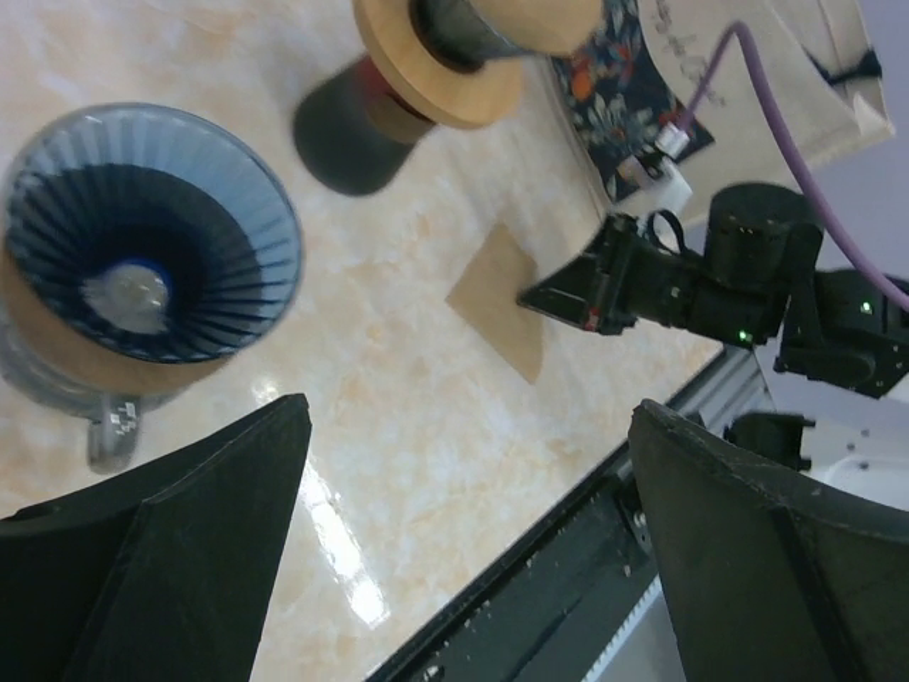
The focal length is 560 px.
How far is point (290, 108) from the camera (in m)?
0.42
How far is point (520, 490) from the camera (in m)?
0.48
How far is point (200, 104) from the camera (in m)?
0.38
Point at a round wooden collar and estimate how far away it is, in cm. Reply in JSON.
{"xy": [459, 100], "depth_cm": 32.7}
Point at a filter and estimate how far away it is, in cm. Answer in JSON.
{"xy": [152, 230], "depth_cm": 24.5}
